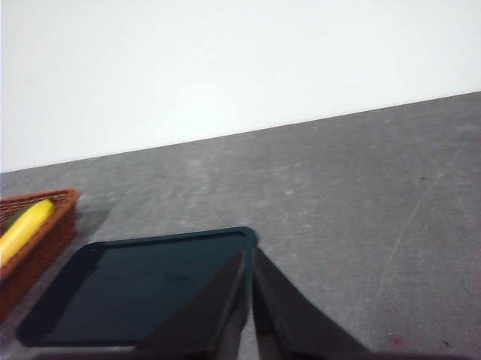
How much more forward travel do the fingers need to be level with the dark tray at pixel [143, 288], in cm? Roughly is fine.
23
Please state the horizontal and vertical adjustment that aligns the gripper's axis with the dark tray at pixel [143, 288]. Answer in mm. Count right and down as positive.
[-122, 195]
